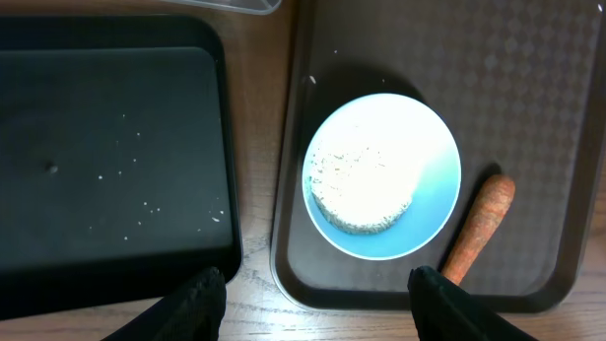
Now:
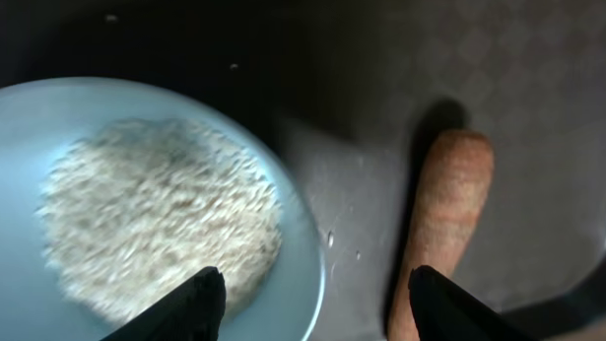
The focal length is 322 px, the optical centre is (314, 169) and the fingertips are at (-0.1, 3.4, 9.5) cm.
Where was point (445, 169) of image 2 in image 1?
[496, 187]
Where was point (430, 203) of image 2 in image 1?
[485, 202]
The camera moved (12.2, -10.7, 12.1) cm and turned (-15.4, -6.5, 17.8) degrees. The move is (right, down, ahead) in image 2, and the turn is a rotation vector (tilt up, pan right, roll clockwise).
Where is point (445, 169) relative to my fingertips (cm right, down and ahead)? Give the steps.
In image 1: (496, 187)
Lens distortion: small
Corrected for the turn = (496, 187) rotated by (15.4, 6.5, -17.8) degrees = (540, 28)
Shift in y = 28 - 169 = -141 px
Pixels from centre = 28 - 169 = -141 px
Depth = (focal length * move down - pixels from centre * move ahead) / shift = (322 * (-10.7) - (-141) * 12.1) / (-141) = (-3445.4 - (-1706.1)) / (-141) = -1739.3 / (-141) = 12.3 cm
Right of the camera = (x - centre x) * depth / focal length = (445 - 314) * 12.3 / 322 = 5.0 cm
Down from the camera = (y - centre y) * depth / focal length = (169 - 169) * 12.3 / 322 = 0.0 cm
Offset = (right, down, depth) - fingertips = (5.0, 0.0, 12.3) - (-0.1, 3.4, 9.5) = (5.1, -3.4, 2.8) cm
Between the fingers? no
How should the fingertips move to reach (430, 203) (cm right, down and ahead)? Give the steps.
In image 1: (485, 202)
Lens distortion: small
Corrected for the turn = (485, 202) rotated by (15.4, 6.5, -17.8) degrees = (529, 49)
Shift in y = 49 - 203 = -154 px
Pixels from centre = 49 - 169 = -120 px
Depth = (focal length * move down - pixels from centre * move ahead) / shift = (322 * (-10.7) - (-120) * 12.1) / (-154) = (-3445.4 - (-1452)) / (-154) = -1993.4 / (-154) = 12.9 cm
Right of the camera = (x - centre x) * depth / focal length = (430 - 314) * 12.9 / 322 = 4.6 cm
Down from the camera = (y - centre y) * depth / focal length = (203 - 169) * 12.9 / 322 = 1.4 cm
Offset = (right, down, depth) - fingertips = (4.6, 1.4, 12.9) - (-0.1, 3.4, 9.5) = (4.7, -2.0, 3.4) cm
Between the fingers? no
